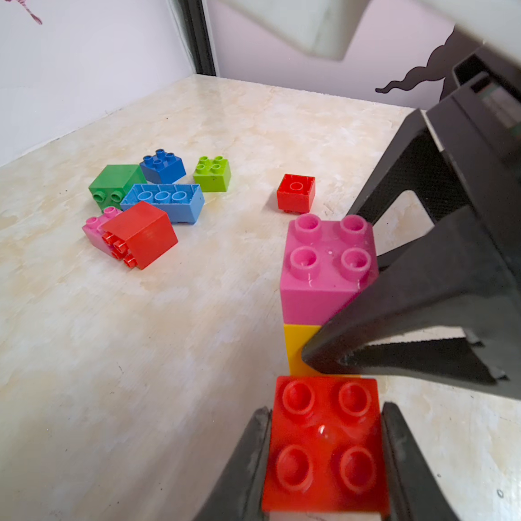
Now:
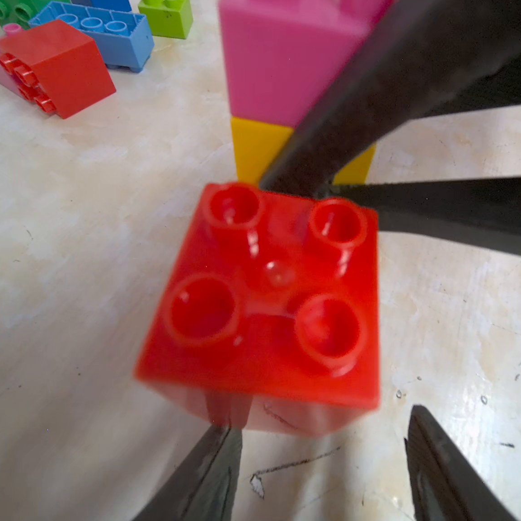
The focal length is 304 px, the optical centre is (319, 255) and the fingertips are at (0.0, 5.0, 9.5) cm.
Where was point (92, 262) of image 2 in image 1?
[167, 389]
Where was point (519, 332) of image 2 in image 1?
out of view
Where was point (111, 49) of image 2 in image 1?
[175, 213]
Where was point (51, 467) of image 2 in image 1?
out of view
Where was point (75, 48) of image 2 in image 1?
[154, 221]
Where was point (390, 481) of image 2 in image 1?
out of view
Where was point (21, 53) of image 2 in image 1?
[117, 231]
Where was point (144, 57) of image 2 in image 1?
[198, 212]
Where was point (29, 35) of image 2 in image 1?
[122, 217]
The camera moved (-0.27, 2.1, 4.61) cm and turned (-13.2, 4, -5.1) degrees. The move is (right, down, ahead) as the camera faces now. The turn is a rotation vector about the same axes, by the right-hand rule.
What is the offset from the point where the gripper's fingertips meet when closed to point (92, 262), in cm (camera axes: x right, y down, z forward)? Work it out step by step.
In image 1: (167, 389)
Lens distortion: small
Without the rotation = (167, 389) rotated by (13.2, -4, 5.1) degrees = (143, 301)
Disparity in x = 143 − 92 = 51 px
Pixels from centre = 143 − 319 = -176 px
Depth = (focal length × move right − pixels from centre × move ahead) / disparity = (304 × (-0.27) − (-176) × 4.61) / 51 = (-82.08 − (-811.36)) / 51 = 729.28 / 51 = 14.3 cm
Right of the camera = (x − centre x) × depth / focal length = (92 − 319) × 14.3 / 304 = -10.7 cm
Down from the camera = (y − centre y) × depth / focal length = (262 − 255) × 14.3 / 304 = 0.3 cm
Offset = (right, down, depth) − fingertips = (-10.7, 0.3, 14.3) − (0.0, 5.0, 9.5) = (-10.7, -4.7, 4.8) cm
Is that point where the fingertips would close? no
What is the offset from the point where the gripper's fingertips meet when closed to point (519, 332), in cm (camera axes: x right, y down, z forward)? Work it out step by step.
In image 1: out of view, so can't triangulate
Depth ≈ 15.7 cm
Right of the camera ≈ 10.3 cm
Down from the camera ≈ 3.7 cm
Offset = (right, down, depth) − fingertips = (10.3, 3.7, 15.7) − (0.0, 5.0, 9.5) = (10.3, -1.3, 6.2) cm
Is that point where the fingertips would close? no
